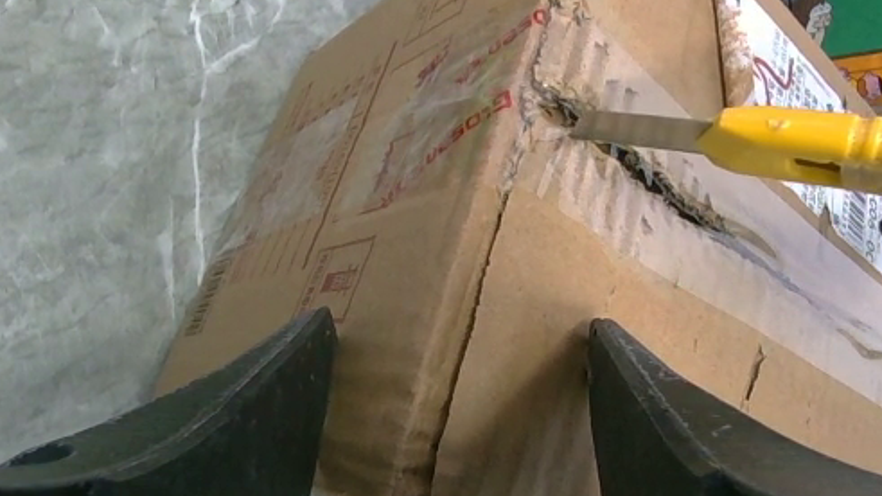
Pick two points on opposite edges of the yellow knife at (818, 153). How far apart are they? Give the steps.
Actual size ~ 1.3 cm
Edge pixels: (816, 184), (822, 113)
Size in the image = sqrt((822 - 816)**2 + (184 - 113)**2) = 71 px
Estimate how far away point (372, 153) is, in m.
0.19
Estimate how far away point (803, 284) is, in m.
0.20
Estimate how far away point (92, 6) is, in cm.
27.0
